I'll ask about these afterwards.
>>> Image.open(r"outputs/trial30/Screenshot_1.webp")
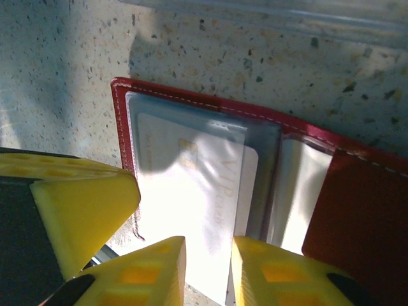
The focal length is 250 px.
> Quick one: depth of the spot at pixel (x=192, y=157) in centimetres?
9.4 cm.
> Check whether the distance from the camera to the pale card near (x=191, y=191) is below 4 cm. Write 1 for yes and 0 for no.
0
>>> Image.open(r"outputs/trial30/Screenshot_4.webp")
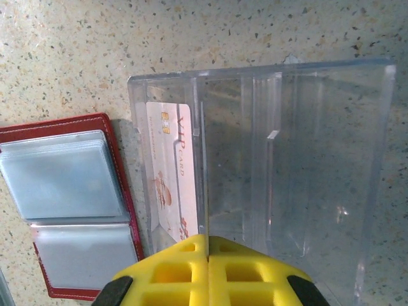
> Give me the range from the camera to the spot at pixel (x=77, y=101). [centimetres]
17.4 cm.
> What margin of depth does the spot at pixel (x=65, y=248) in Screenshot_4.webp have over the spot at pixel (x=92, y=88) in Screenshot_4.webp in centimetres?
3.7 cm.
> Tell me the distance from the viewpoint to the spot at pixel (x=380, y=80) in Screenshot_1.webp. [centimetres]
6.1 cm.
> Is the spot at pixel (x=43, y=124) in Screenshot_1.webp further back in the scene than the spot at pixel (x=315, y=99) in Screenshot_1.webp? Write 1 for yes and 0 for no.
1
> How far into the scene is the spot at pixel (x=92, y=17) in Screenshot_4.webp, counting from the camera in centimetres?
15.5 cm.
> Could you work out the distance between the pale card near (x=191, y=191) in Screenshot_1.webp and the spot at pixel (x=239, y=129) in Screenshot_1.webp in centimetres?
3.7 cm.
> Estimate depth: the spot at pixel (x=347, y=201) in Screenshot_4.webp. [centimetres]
15.1 cm.
